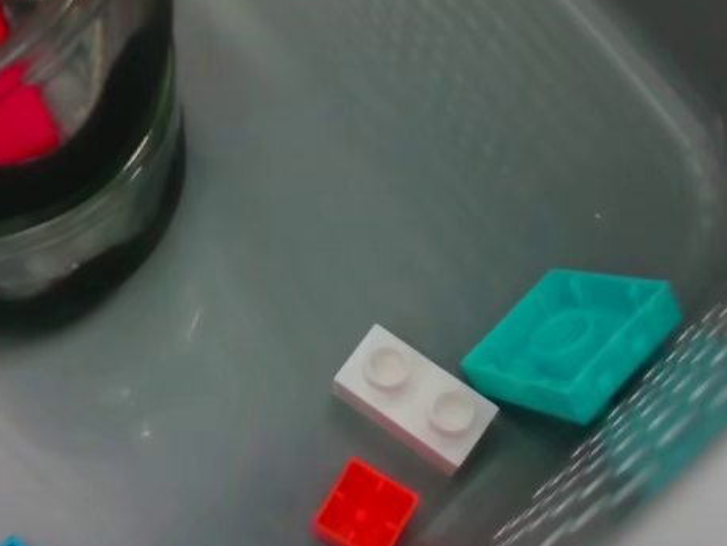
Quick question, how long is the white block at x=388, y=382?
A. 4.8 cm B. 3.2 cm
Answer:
B. 3.2 cm
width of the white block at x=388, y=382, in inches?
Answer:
0.7 in
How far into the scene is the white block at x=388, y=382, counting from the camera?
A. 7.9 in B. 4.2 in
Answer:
A. 7.9 in
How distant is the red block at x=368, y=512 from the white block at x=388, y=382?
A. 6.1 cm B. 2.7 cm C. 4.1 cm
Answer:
B. 2.7 cm
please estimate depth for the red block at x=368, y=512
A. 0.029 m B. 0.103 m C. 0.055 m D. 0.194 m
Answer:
D. 0.194 m
